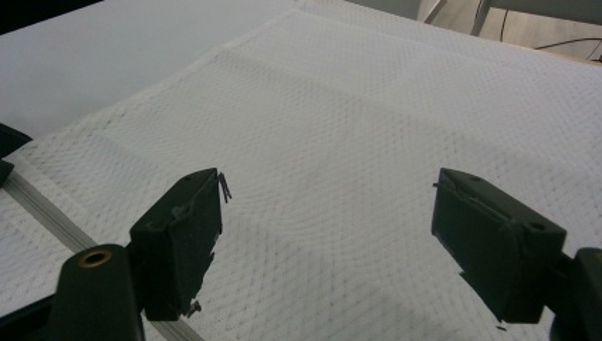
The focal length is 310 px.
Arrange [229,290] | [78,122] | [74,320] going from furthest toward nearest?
[78,122], [229,290], [74,320]

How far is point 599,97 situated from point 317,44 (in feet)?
0.931

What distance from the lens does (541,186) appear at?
8.72 inches

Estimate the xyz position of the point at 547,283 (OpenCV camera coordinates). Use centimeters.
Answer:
(5.3, 2.4, 6.6)

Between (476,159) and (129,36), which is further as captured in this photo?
(129,36)

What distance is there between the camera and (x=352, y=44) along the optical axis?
364mm

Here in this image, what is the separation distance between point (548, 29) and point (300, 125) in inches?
69.42

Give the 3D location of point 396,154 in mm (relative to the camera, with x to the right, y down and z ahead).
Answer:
(76, -13, 244)

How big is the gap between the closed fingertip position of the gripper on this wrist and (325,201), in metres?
0.107

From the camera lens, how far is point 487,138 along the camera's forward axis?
0.254 meters

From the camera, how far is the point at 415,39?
1.221 feet

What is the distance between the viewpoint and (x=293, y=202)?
0.714 ft

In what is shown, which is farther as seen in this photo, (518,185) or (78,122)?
(78,122)

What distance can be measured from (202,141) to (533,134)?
277 millimetres

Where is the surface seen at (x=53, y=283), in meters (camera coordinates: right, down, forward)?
(-0.146, 0.067, 0.181)

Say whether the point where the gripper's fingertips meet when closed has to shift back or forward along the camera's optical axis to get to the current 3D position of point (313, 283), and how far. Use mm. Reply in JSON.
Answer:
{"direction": "forward", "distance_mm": 66}

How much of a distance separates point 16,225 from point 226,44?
10.49 inches

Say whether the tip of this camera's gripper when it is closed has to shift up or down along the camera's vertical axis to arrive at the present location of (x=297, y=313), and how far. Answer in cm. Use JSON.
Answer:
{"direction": "down", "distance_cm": 7.2}

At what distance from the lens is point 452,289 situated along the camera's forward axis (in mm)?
177

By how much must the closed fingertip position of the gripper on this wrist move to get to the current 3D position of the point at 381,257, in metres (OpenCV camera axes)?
(0.041, 0.048, 0.078)

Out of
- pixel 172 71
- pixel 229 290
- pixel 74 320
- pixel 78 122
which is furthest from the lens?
pixel 172 71

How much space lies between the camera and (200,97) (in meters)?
0.299

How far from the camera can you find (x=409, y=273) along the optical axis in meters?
0.183

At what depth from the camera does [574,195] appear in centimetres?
21.6

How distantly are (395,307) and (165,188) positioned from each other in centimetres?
17.4

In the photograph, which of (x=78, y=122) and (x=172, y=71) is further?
(x=172, y=71)

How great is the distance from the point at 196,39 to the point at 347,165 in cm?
26.5
